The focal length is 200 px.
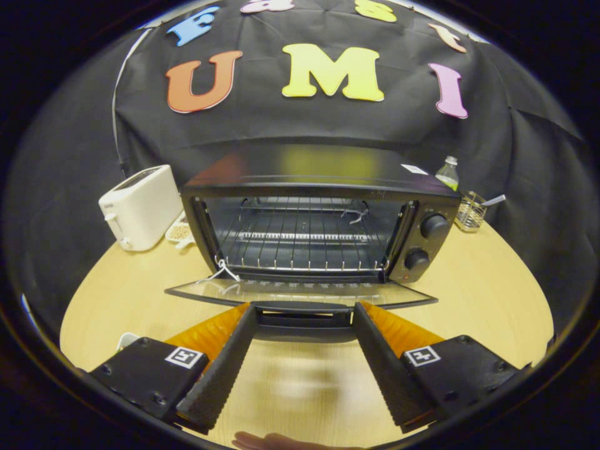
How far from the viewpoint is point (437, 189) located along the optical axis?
0.204 meters

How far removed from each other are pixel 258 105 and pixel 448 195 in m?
0.686

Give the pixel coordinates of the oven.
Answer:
(319, 215)

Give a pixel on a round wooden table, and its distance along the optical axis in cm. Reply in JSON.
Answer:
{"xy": [463, 294], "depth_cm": 27.1}

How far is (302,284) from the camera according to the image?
0.314m

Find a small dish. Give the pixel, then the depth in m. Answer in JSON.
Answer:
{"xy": [179, 232], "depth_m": 0.436}

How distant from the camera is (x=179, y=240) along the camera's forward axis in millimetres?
410

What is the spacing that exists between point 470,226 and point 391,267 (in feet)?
1.213

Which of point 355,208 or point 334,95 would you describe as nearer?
point 355,208

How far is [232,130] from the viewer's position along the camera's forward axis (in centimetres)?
64.7

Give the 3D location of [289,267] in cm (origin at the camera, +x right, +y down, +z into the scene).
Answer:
(-1.8, 7.8, 31.8)

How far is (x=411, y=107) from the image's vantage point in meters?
0.562

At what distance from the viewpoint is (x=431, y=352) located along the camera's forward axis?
5.9 cm

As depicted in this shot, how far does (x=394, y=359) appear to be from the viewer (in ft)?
0.217

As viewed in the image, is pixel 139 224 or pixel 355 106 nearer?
pixel 139 224

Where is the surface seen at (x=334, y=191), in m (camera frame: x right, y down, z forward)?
(0.035, -0.039, 0.205)

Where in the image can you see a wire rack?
(300, 240)

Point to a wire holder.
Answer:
[470, 214]

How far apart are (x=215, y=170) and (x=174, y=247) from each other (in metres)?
0.287

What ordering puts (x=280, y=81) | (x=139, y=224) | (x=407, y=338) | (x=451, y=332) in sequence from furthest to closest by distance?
(x=280, y=81), (x=139, y=224), (x=451, y=332), (x=407, y=338)

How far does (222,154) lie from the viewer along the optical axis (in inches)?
27.30

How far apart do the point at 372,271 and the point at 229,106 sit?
0.753 metres

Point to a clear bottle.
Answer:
(448, 173)
